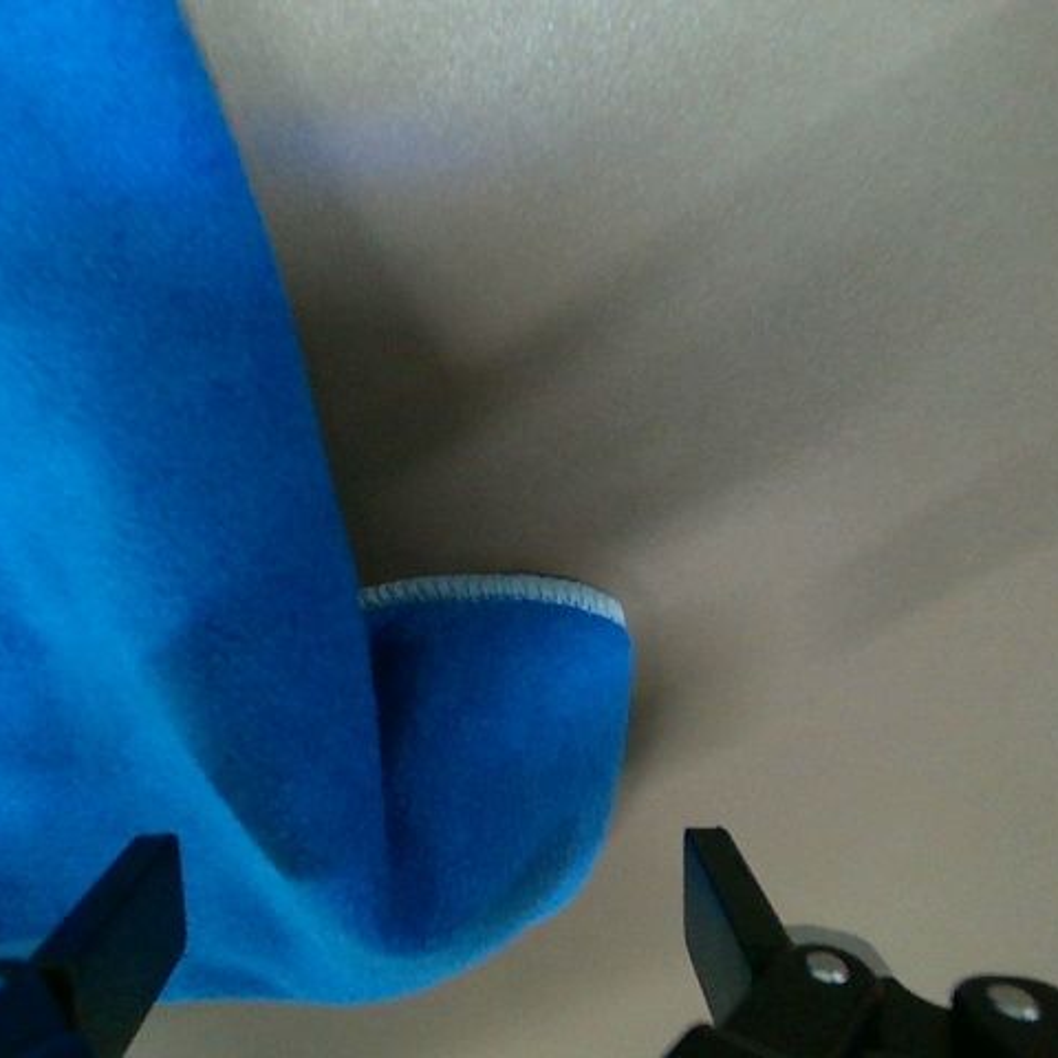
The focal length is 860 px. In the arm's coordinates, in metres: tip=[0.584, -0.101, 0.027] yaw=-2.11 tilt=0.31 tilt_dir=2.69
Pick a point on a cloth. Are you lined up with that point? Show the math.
Cloth: at (49, 441)
Spot straight below the gripper: (436, 842)
Offset right in the image ≈ -0.061 m
Offset up in the image ≈ 0.079 m
Image right, in the arm's axes = (cos(yaw), sin(yaw)) = (cos(-2.11), sin(-2.11)) = (-0.513, -0.858)
Image up, in the arm's axes = (-sin(yaw), cos(yaw)) = (0.858, -0.513)
Move = offset right · image right + offset up · image up = -0.061 · (-0.513, -0.858) + 0.079 · (0.858, -0.513) = (0.099, 0.012) m
New position = tip + move = (0.584, -0.101) + (0.099, 0.012) = (0.683, -0.089) m
Length of the move = √(0.099² + 0.012²) = 0.100 m
Lined up (within 0.02 m)? 0.100 ≥ 0.02, so no
